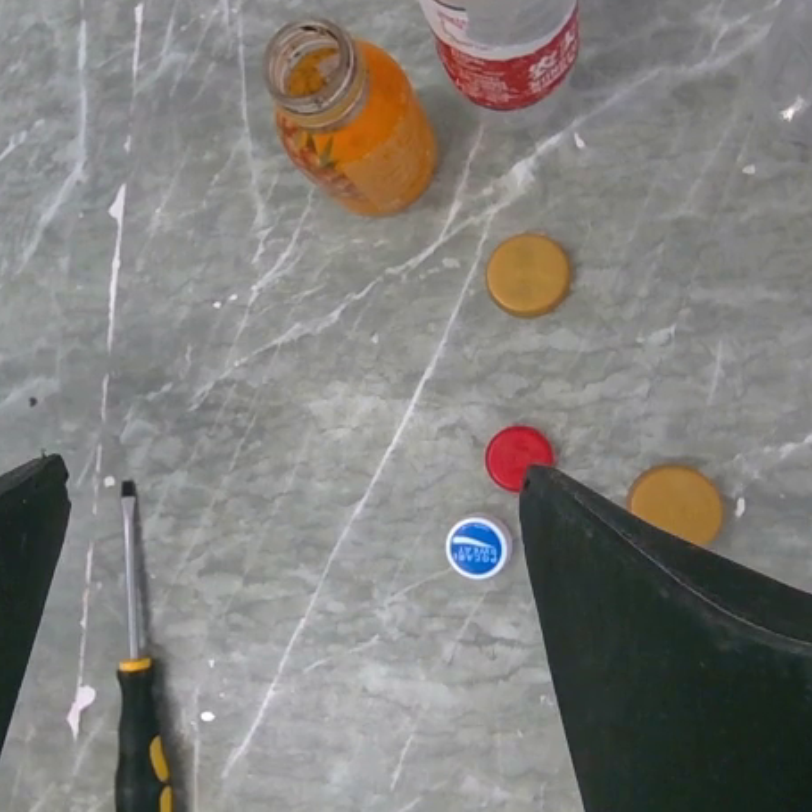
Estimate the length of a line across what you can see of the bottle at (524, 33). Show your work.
Physical size ≈ 6.0 cm
Endpoints: (432, 33), (579, 33)
Apparent size = 579 − 432 = 147 px
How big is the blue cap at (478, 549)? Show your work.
Physical size ≈ 2.9 cm
Endpoints: (478, 516), (478, 579)
Apparent size = 579 − 516 = 63 px
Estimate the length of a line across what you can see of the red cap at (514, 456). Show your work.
Physical size ≈ 3.2 cm
Endpoints: (489, 476), (544, 435)
Apparent size = √((544 − 489)² + (476 − 435)²) = 69 px
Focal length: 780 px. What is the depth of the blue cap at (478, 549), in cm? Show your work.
Distance from the camera = focal length × physical size ÷ apparent size = 780 × 2.9 ÷ 63 = 35.9 cm
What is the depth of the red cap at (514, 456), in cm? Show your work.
Distance from the camera = focal length × physical size ÷ apparent size = 780 × 3.2 ÷ 69 = 36.2 cm
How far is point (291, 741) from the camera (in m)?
0.407
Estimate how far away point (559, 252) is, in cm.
36.7
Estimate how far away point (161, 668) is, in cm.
43.5
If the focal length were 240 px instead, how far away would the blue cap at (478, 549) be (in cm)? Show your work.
Distance from the camera = focal length × physical size ÷ apparent size = 240 × 2.9 ÷ 63 = 11.0 cm
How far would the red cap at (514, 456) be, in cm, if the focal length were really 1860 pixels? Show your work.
Distance from the camera = focal length × physical size ÷ apparent size = 1860 × 3.2 ÷ 69 = 86.3 cm
